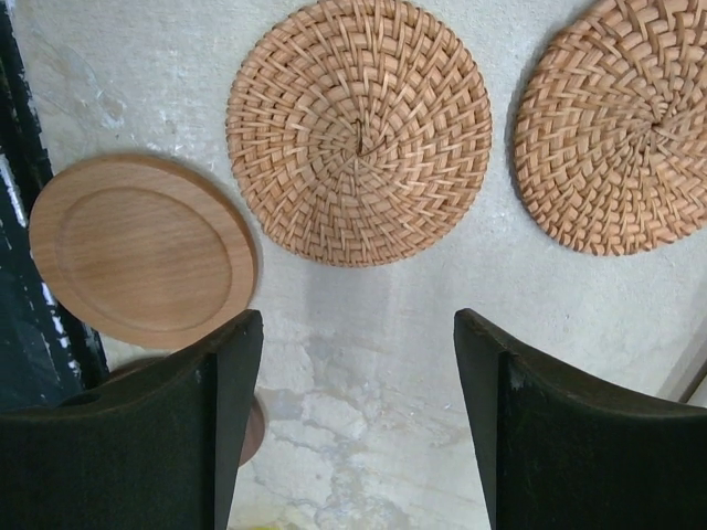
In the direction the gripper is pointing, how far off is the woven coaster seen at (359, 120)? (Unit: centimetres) 6.1 centimetres
